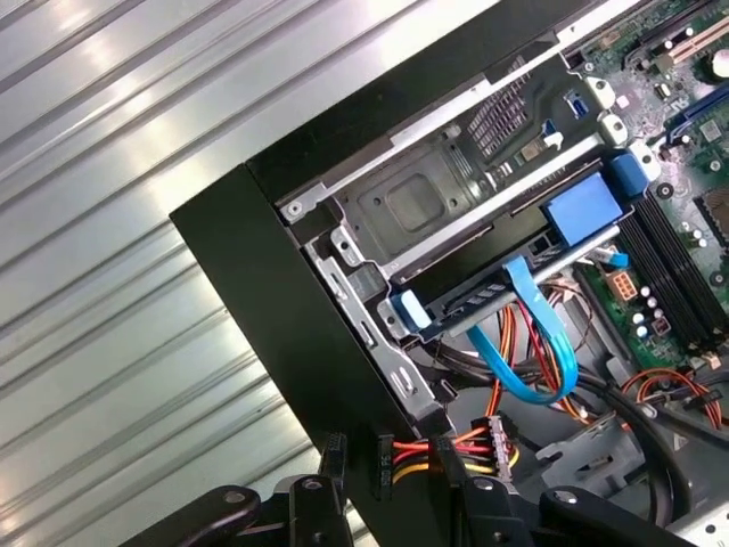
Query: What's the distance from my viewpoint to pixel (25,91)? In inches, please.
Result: 13.4 inches.
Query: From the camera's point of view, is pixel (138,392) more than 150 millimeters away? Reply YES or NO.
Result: YES.
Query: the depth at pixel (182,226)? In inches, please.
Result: 6.7 inches.
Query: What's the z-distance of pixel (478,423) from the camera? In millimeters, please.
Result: 178 millimeters.
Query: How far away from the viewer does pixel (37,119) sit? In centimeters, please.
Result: 34.2 centimeters.
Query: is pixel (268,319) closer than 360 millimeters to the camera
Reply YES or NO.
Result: YES.
